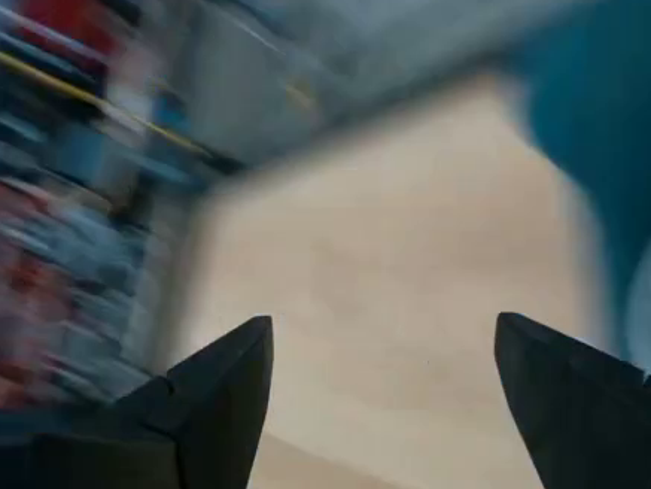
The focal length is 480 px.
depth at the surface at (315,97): 242.4 centimeters
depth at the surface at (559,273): 27.3 centimeters
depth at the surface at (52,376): 211.7 centimeters
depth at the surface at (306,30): 273.4 centimeters
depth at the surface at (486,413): 28.5 centimeters
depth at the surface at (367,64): 212.3 centimeters
